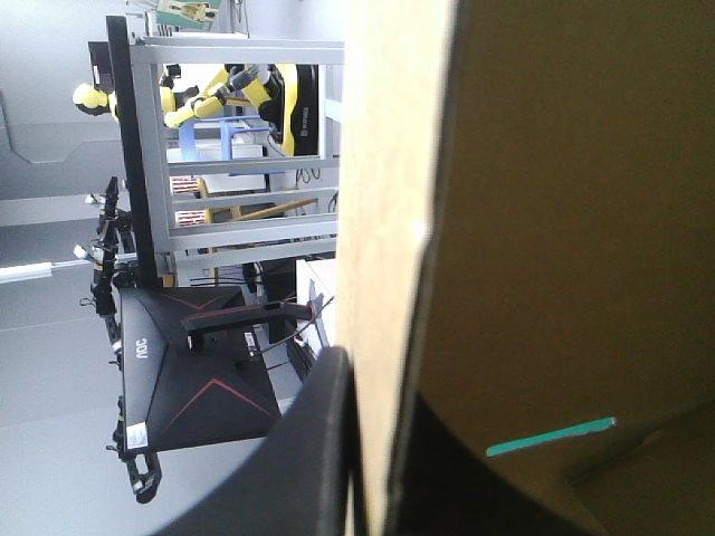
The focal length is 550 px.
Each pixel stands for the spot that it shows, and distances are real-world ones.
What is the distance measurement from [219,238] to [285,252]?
12.4 centimetres

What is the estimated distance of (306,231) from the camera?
1027 millimetres

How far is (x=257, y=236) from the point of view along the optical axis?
101.4cm

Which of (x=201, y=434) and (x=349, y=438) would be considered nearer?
(x=349, y=438)

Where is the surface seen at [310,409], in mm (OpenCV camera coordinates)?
(-7, 27, 89)

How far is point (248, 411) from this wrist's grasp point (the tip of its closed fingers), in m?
0.764

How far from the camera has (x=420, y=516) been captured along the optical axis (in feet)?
0.200

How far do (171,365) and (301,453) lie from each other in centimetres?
86.2

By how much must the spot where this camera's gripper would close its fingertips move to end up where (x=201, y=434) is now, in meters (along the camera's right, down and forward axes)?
(-0.219, 0.248, 0.678)

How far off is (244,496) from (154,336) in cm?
91.7

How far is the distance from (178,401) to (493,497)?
841 millimetres

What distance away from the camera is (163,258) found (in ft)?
3.312

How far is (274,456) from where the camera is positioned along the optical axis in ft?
0.249

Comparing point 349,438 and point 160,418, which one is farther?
point 160,418

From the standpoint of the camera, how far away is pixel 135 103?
89.0 cm

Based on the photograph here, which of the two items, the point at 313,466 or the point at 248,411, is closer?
the point at 313,466

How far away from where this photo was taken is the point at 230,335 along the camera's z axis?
0.929 m

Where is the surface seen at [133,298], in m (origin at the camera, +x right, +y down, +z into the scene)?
(-0.388, 0.103, 0.984)

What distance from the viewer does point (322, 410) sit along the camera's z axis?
0.289ft

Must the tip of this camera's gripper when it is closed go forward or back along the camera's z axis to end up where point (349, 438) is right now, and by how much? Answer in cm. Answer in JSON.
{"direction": "back", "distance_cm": 2.5}

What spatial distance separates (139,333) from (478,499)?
0.941m

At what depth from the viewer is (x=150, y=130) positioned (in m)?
0.911

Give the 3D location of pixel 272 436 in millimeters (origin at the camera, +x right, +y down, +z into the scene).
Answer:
(-12, 29, 82)
